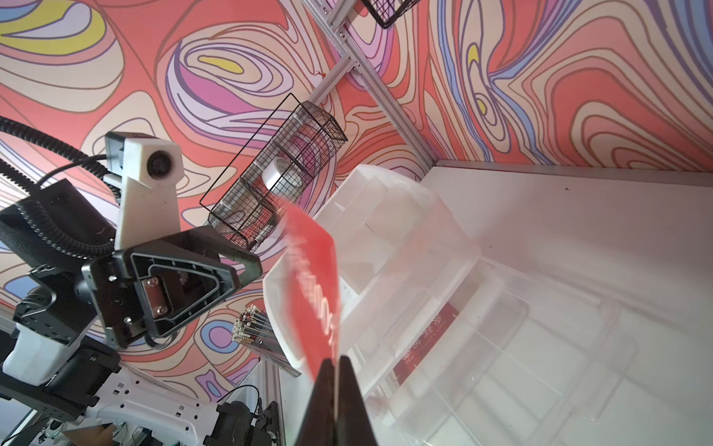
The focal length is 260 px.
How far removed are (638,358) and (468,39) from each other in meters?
0.482

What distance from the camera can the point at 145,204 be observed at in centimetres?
20.1

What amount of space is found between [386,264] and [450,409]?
0.758ft

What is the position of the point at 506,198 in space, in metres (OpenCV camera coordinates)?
(0.295, -0.045, 0.540)

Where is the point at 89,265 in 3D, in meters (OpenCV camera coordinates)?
(-0.191, 0.028, 0.173)

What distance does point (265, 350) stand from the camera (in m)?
0.588

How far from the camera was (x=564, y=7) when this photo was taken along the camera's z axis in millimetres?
354

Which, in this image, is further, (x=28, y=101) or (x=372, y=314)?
(x=28, y=101)

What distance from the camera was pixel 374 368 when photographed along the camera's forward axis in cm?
31.4

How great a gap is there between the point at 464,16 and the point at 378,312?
47.3 centimetres

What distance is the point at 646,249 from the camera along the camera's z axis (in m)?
0.342

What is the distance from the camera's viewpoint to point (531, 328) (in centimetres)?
36.9

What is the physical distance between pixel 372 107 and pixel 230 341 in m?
0.780

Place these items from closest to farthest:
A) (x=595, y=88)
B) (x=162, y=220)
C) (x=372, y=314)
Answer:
1. (x=162, y=220)
2. (x=372, y=314)
3. (x=595, y=88)

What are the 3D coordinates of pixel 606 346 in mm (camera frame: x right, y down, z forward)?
(274, 127, 309)

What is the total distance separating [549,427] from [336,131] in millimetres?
616

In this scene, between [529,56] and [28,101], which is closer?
[529,56]

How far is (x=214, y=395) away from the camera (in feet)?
2.605

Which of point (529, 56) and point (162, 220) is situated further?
point (529, 56)

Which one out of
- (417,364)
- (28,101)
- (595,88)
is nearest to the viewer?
(417,364)

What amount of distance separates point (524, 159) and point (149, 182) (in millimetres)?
662

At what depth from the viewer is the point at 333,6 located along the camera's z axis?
2.114ft

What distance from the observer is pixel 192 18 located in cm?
57.3
